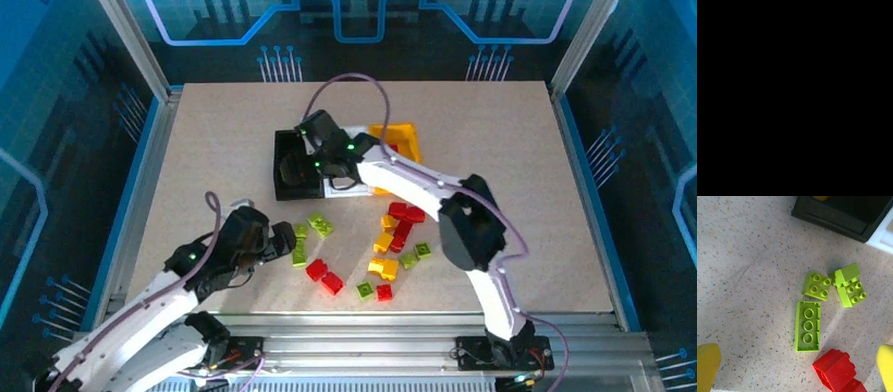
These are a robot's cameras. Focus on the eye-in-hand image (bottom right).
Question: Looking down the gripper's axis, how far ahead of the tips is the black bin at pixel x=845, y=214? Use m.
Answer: About 0.167 meters along the axis.

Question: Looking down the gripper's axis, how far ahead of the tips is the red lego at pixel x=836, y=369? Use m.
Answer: About 0.063 meters along the axis.

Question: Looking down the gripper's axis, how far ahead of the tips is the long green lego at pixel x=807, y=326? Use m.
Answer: About 0.100 meters along the axis.

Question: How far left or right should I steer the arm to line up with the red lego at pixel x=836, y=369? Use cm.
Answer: Looks like 4.8 centimeters to the right.

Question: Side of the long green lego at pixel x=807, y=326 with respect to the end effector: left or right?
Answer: That's right.

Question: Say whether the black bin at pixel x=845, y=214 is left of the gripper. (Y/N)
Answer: N

